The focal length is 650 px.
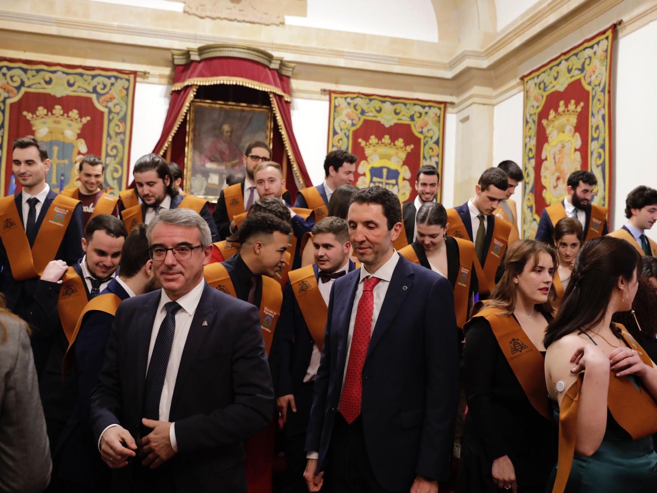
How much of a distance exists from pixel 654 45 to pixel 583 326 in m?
5.71

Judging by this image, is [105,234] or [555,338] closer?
[555,338]

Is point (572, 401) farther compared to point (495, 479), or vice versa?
point (495, 479)

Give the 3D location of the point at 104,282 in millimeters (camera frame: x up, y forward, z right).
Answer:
(-182, 3275, -1124)

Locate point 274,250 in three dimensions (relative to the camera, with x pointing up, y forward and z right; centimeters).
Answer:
(-2, 333, -28)

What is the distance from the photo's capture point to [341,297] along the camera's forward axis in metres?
2.69

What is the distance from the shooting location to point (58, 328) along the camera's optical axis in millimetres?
3241

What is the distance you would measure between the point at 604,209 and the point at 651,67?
76.4 inches

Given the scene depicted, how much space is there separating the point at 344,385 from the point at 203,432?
2.19 feet

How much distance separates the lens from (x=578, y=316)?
219 centimetres

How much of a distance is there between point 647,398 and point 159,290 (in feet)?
5.61

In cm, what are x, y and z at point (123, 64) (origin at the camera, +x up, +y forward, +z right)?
(268, 959, -301)

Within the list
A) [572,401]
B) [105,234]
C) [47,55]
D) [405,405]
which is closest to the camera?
[572,401]

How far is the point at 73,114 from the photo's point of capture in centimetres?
938

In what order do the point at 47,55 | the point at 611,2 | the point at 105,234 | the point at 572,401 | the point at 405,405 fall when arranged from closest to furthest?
the point at 572,401, the point at 405,405, the point at 105,234, the point at 611,2, the point at 47,55

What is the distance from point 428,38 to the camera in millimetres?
10757

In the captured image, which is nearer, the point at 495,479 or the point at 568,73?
the point at 495,479

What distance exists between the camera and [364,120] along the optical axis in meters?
10.3

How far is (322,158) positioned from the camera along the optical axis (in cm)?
1026

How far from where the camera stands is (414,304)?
2.49 meters

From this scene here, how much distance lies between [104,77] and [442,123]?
5.28 meters

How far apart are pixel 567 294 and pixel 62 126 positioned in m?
8.67

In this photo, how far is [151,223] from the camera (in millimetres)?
2407
